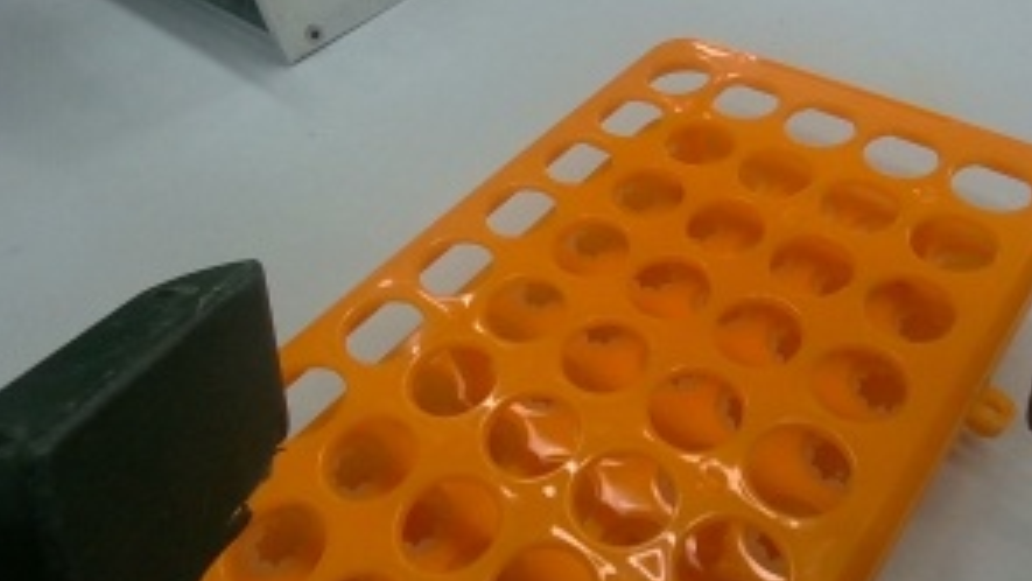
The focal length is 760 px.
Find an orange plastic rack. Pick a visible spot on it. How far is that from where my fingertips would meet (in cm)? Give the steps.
Where the fingertips would meet: at (660, 334), depth ≈ 11.2 cm
Orange plastic rack: at (659, 362), depth ≈ 15.3 cm
Forward = object depth - fingertip depth = 15.3 - 11.2 = 4.1 cm
Right of the fingertips ≈ 0.3 cm
Down from the fingertips ≈ 0.8 cm
Total distance = √(forward² + right² + down²) = √(4.1² + 0.3² + 0.8²) = 4.2 cm
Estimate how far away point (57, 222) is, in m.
0.281
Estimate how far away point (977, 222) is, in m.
0.169
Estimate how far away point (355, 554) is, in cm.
13.4
